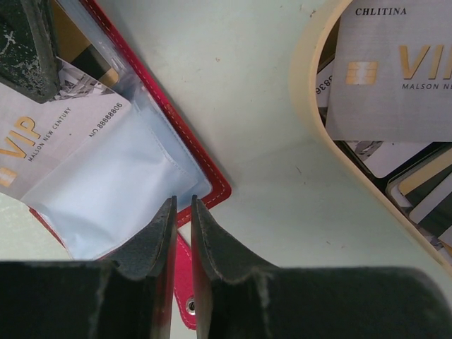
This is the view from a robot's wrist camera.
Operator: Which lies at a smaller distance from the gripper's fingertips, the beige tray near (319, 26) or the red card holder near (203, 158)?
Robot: The red card holder
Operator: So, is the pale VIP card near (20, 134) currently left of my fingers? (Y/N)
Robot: Y
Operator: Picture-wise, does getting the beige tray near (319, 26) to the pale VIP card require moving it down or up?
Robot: Down
